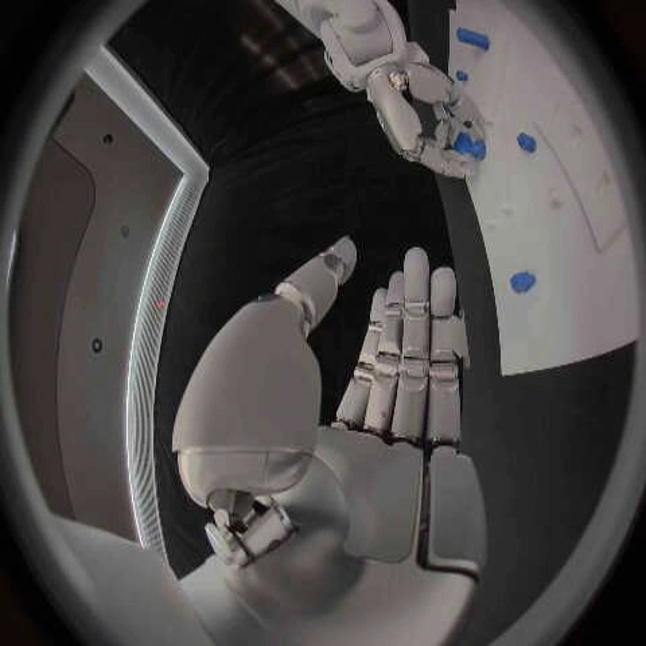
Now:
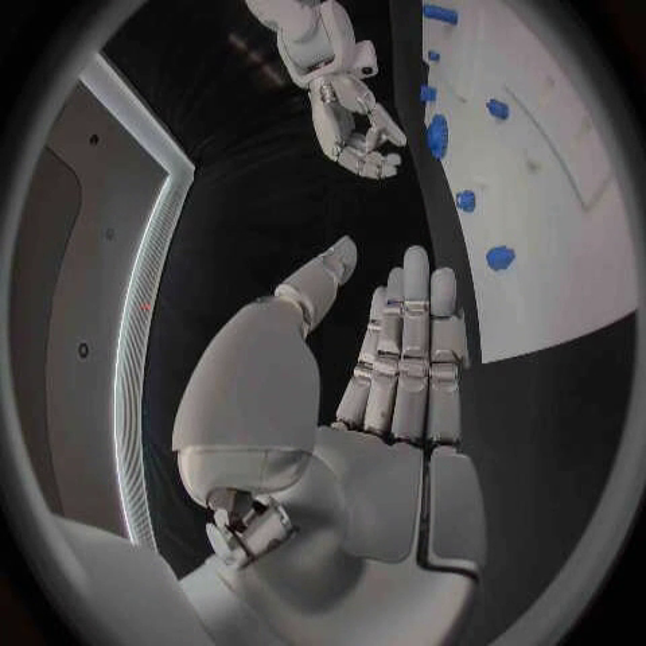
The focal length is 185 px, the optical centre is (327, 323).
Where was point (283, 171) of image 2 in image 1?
[299, 175]
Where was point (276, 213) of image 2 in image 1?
[293, 217]
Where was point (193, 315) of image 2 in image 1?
[207, 316]
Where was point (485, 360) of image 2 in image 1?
[504, 372]
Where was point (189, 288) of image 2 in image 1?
[203, 289]
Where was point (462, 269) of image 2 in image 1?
[483, 286]
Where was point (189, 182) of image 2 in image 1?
[204, 182]
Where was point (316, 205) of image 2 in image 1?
[334, 211]
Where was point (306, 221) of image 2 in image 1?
[323, 227]
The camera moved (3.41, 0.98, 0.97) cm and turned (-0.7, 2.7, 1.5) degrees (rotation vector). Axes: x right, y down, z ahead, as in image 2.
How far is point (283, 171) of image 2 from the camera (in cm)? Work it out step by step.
In image 1: (299, 175)
Lens distortion: too large to triangulate
Depth: about 94.3 cm
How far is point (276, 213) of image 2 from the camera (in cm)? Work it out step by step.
In image 1: (293, 217)
Lens distortion: too large to triangulate
Depth: about 87.5 cm
